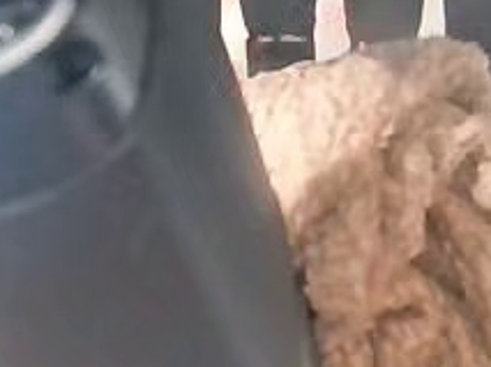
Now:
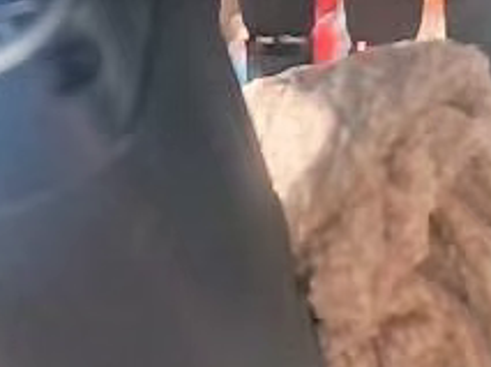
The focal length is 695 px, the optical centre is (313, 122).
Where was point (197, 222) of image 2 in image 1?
on the gripper
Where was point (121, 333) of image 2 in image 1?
on the gripper
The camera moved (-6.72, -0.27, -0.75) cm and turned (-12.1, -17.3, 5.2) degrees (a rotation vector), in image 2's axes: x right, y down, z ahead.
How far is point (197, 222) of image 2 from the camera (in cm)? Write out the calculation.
Match in image 1: it moves with the camera, so can't triangulate
Estimated depth ≈ 6.0 cm
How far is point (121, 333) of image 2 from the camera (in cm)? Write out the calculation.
Match in image 1: it moves with the camera, so can't triangulate
Estimated depth ≈ 6.2 cm
